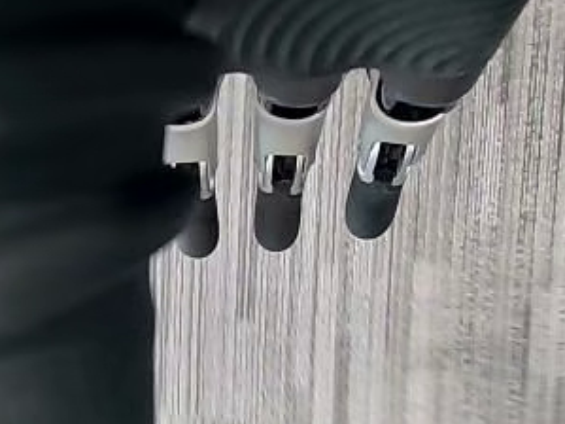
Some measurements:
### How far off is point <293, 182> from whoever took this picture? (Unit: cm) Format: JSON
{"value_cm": 17.4}

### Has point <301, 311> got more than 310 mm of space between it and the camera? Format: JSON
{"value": true}

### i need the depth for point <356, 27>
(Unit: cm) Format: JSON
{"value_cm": 8.9}

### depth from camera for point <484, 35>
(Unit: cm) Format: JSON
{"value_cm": 10.2}

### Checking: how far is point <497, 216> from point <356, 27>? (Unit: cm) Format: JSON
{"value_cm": 53.6}

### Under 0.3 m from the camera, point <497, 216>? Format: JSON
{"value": false}

